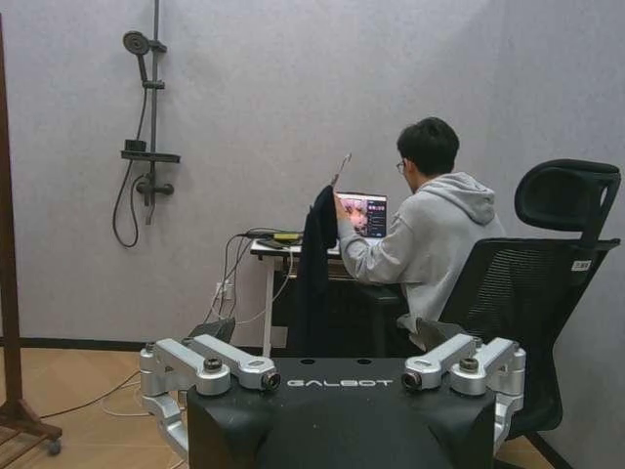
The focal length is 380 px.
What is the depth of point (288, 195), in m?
2.166
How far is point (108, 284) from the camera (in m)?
2.172
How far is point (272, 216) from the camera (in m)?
2.177
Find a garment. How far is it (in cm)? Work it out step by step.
Pixel: (437, 225)
Opposite edges: (380, 282), (482, 186)
Size in pixels = √((482 − 380)² + (282 − 186)²) = 140 px
Real size ≈ 44.1 cm
Distance = focal length × real size ÷ size in pixels = 380 × 44.1 ÷ 140 = 119.7 cm
